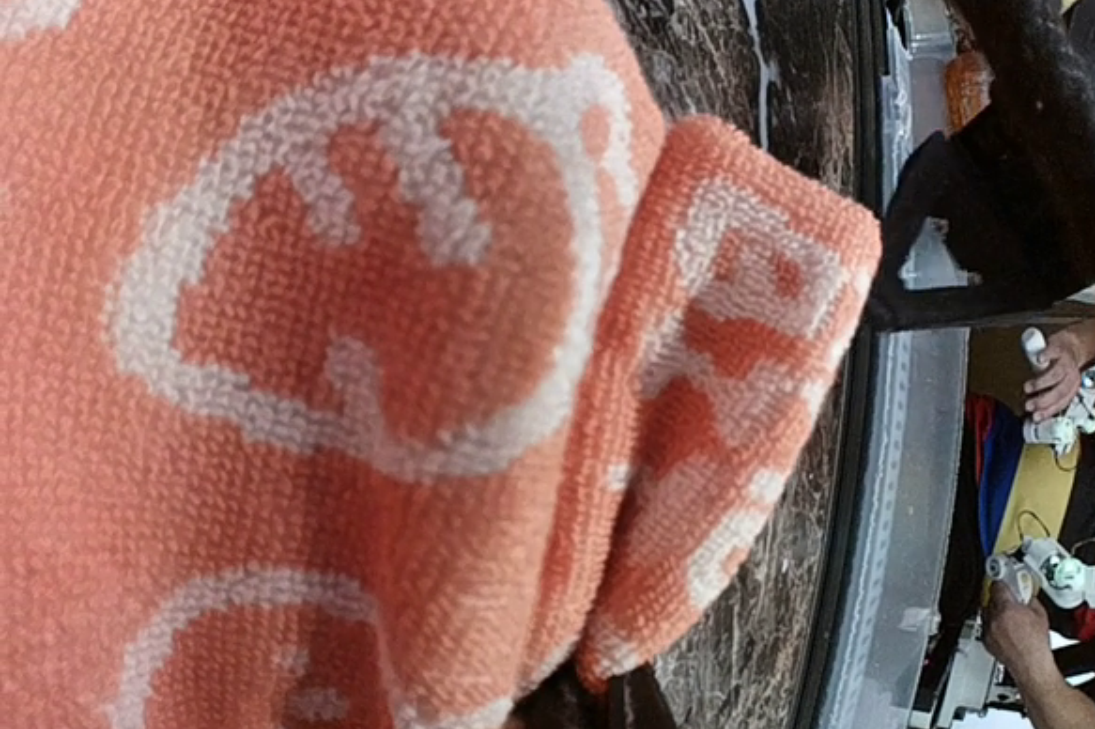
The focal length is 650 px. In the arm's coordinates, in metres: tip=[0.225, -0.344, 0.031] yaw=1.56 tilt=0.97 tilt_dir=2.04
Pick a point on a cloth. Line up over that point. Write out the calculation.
Cloth: at (419, 365)
Spot straight below the gripper: (533, 656)
Error right in the image ≈ -0.036 m
Error up in the image ≈ 0.053 m
Image right, in the arm's axes = (cos(yaw), sin(yaw)) = (cos(1.56), sin(1.56)) = (0.011, 1.000)
Image up, in the arm's axes = (-sin(yaw), cos(yaw)) = (-1.000, 0.011)
Move = error right · image right + error up · image up = -0.036 · (0.011, 1.000) + 0.053 · (-1.000, 0.011) = (-0.053, -0.035) m
New position = tip + move = (0.225, -0.344) + (-0.053, -0.035) = (0.172, -0.379) m
Length of the move = √((-0.053)² + (-0.035)²) = 0.064 m
Lined up already (within 0.02 m)? 0.064 ≥ 0.02, so no
